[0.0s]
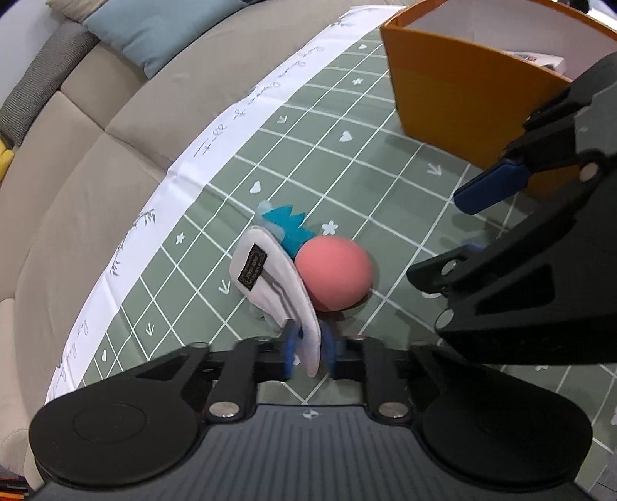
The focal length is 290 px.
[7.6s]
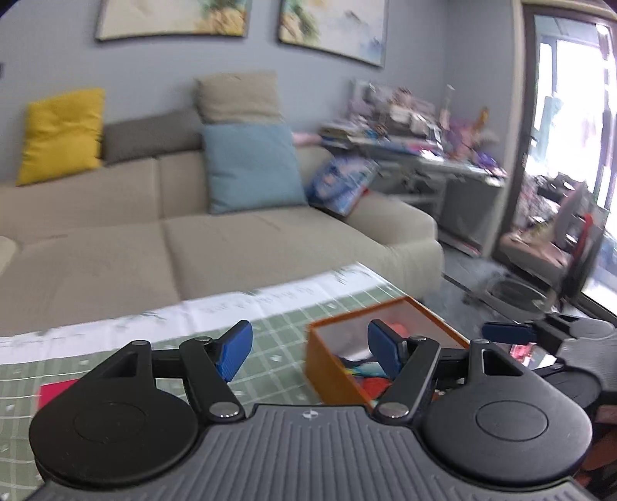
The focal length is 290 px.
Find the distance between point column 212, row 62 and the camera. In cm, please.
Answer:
115 cm.
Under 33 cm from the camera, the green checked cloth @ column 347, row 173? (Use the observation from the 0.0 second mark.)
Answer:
Yes.
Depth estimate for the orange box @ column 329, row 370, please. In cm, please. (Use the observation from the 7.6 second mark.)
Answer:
38 cm.
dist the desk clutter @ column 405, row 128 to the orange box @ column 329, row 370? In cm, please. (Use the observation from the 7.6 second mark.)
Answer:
176 cm.
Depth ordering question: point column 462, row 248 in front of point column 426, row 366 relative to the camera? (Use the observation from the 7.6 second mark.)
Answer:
No.
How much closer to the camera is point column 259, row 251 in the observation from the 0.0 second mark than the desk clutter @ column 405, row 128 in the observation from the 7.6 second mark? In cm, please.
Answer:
149 cm.
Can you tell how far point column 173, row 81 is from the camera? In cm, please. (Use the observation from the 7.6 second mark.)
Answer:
111 cm.
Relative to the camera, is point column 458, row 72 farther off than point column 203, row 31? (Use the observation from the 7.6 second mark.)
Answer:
Yes.
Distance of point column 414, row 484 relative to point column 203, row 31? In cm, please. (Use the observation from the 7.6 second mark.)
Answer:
163 cm.
